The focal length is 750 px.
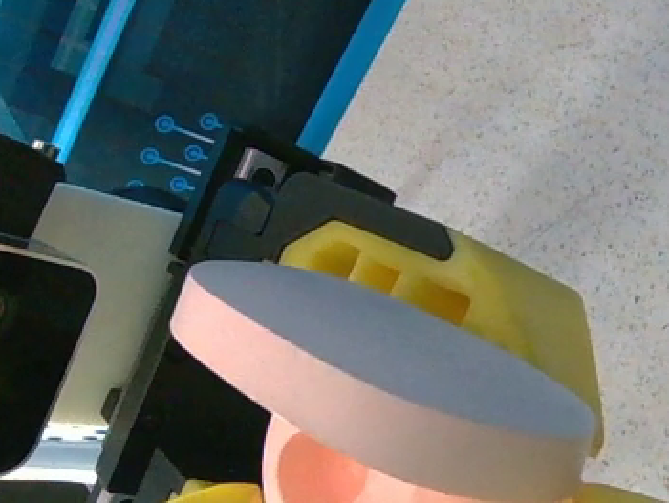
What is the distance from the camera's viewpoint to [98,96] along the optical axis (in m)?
0.712

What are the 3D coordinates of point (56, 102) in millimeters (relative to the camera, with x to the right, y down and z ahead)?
(-252, -136, 701)

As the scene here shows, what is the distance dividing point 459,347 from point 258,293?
0.087 ft

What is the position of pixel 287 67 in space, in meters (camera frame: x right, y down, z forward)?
(-0.047, -0.187, 0.766)

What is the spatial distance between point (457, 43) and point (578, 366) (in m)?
0.525

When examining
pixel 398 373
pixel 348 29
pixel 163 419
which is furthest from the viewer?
pixel 348 29

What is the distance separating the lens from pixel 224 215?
0.510ft

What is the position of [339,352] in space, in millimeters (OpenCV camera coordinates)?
(1, 11, 82)

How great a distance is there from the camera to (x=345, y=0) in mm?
750

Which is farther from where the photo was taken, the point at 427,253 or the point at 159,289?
the point at 159,289

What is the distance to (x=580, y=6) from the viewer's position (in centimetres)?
50.4

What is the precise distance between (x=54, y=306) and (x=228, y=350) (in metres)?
0.061

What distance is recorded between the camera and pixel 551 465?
78mm

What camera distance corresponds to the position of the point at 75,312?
0.139 metres

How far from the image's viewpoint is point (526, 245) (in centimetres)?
49.1

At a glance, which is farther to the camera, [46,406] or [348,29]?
[348,29]

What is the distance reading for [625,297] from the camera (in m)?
0.419

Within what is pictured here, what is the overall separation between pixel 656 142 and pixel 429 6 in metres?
0.294

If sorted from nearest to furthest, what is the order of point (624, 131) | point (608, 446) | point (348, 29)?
point (608, 446), point (624, 131), point (348, 29)

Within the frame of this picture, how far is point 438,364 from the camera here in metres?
0.088

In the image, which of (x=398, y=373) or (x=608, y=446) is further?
(x=608, y=446)

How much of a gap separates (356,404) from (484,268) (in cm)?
5.0

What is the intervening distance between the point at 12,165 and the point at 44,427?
0.048 meters
